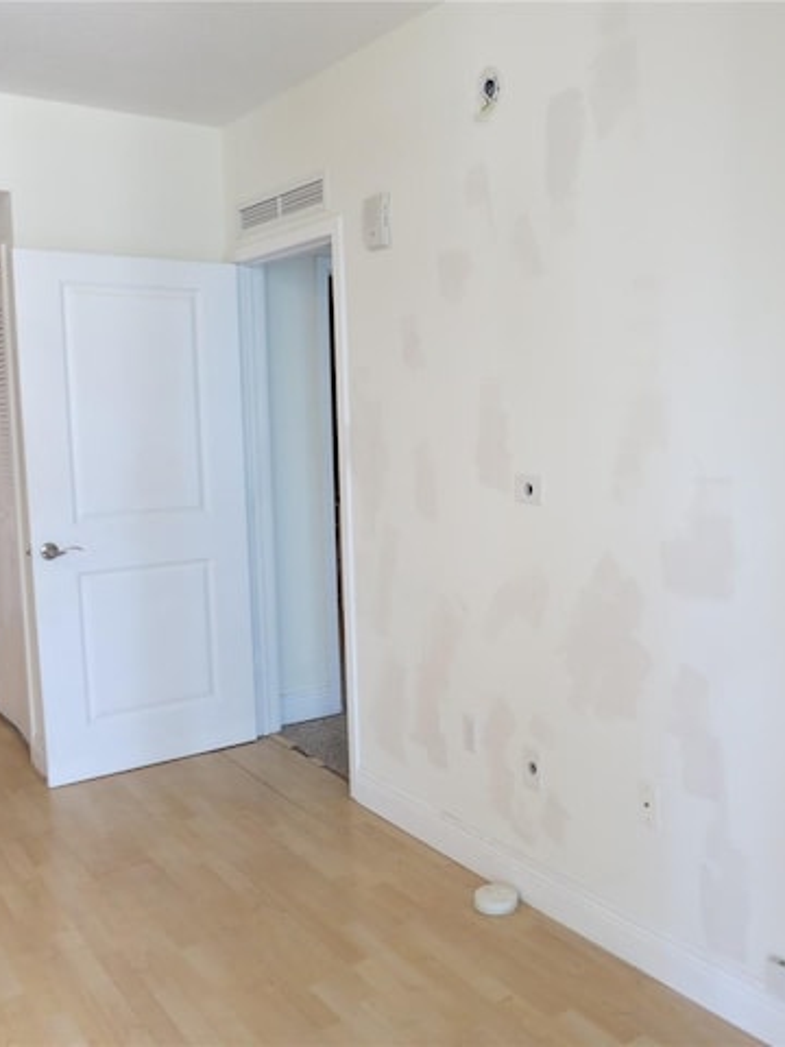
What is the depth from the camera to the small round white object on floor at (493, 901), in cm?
273.4
